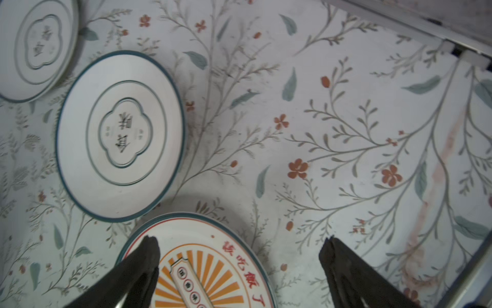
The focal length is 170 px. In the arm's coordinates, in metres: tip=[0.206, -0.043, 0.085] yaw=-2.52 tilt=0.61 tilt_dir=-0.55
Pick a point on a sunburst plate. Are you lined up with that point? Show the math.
Sunburst plate: pixel (226, 266)
Going straight down, the gripper lands at: (263, 211)
Error right in the picture ≈ -0.037 m
Error up in the picture ≈ -0.051 m
Picture right, in the arm's axes = (cos(yaw), sin(yaw)) = (cos(-2.52), sin(-2.52)) = (-0.813, -0.582)
Picture up, in the arm's axes = (-sin(yaw), cos(yaw)) = (0.582, -0.813)
Move = error right · picture right + error up · picture up = -0.037 · (-0.813, -0.582) + (-0.051) · (0.582, -0.813) = (0.000, 0.063) m
Goal = tip + move = (0.206, -0.043) + (0.000, 0.063) = (0.206, 0.020) m
Length of the move = √(0.000² + 0.063²) = 0.063 m
Lined up (within 0.02 m)? 0.063 ≥ 0.02, so no
